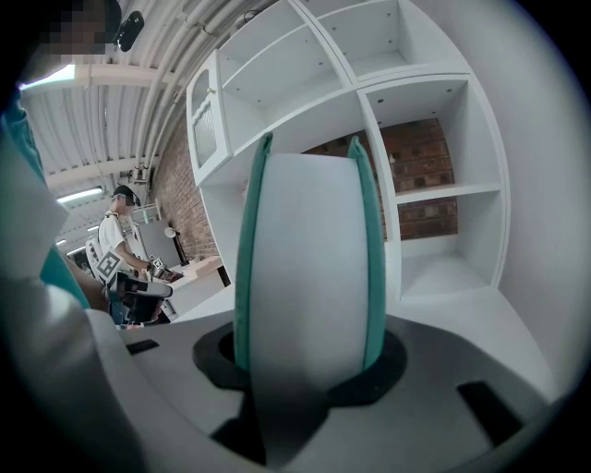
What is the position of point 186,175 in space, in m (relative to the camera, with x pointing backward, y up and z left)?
(-1.186, 0.649, 1.184)

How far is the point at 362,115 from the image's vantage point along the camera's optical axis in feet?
0.884

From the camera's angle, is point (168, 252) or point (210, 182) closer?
point (210, 182)

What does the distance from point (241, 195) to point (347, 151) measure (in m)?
0.602

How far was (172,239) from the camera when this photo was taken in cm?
183.6

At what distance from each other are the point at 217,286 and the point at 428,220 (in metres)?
1.469

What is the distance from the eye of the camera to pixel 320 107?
0.254 m

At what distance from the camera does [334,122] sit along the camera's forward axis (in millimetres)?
333

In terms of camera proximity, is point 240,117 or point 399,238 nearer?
point 399,238

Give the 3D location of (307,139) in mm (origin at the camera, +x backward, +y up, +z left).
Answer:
(-417, 333, -31)

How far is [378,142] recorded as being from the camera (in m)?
0.219

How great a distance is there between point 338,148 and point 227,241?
66.8cm

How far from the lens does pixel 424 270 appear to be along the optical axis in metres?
0.329

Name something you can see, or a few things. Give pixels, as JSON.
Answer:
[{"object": "book", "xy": [305, 249]}]

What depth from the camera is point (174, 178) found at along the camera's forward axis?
140.3 cm

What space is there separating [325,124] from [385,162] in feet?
0.759

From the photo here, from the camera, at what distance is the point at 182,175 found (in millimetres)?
1247

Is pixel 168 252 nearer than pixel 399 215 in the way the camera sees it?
No
